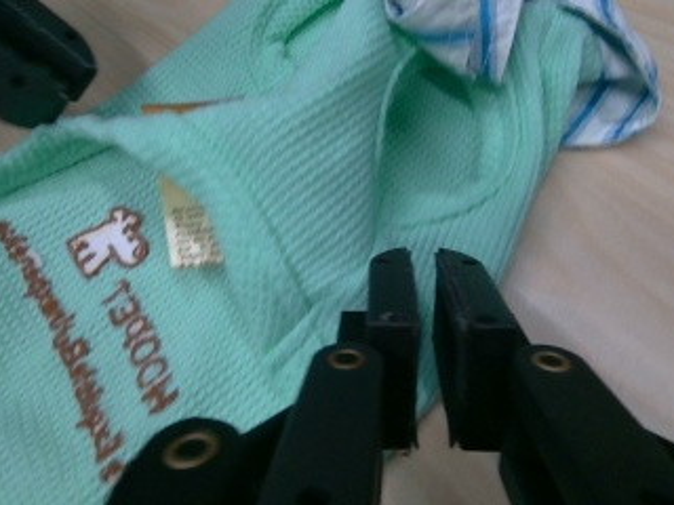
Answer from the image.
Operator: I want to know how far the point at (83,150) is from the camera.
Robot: roughly 14.2 cm
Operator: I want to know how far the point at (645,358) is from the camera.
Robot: roughly 10.9 cm
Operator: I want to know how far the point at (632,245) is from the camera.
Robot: roughly 12.2 cm
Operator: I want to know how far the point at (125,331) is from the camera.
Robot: roughly 11.5 cm
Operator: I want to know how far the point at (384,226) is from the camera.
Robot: roughly 11.4 cm
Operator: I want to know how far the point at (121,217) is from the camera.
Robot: roughly 13.3 cm
